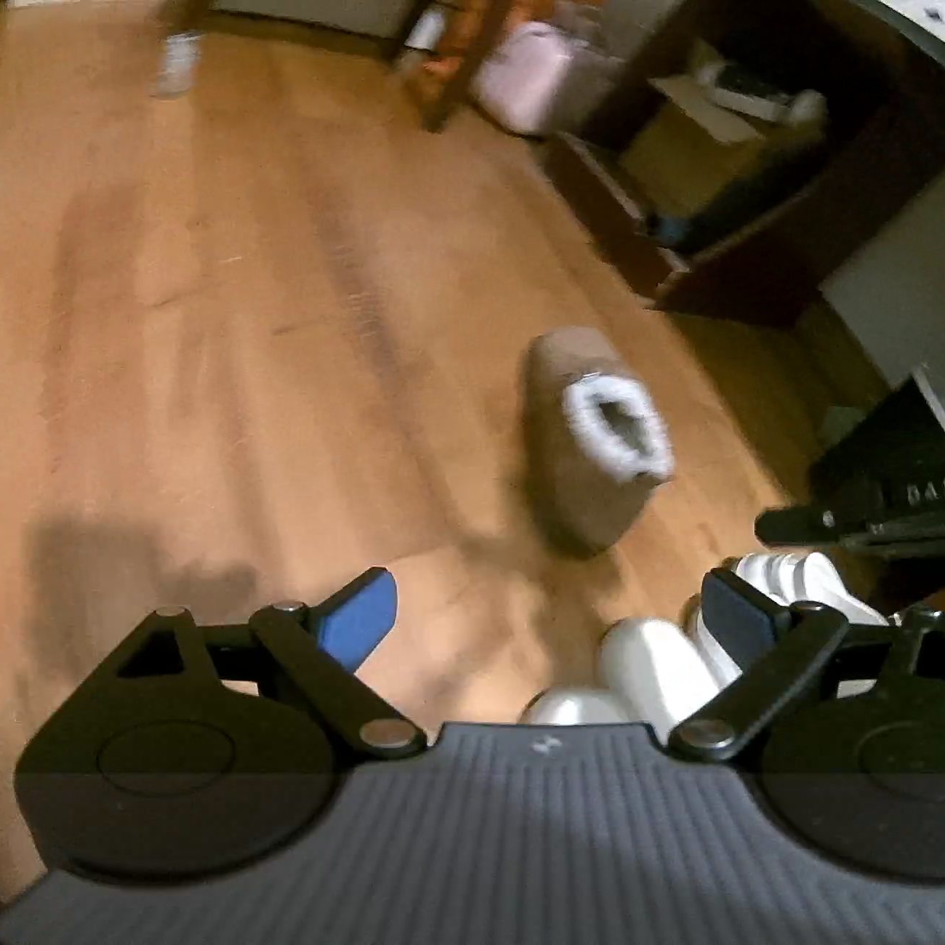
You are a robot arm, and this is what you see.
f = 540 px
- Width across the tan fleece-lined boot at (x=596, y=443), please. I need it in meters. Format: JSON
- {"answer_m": 0.120}
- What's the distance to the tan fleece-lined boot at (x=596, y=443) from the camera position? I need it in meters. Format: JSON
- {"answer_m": 0.390}
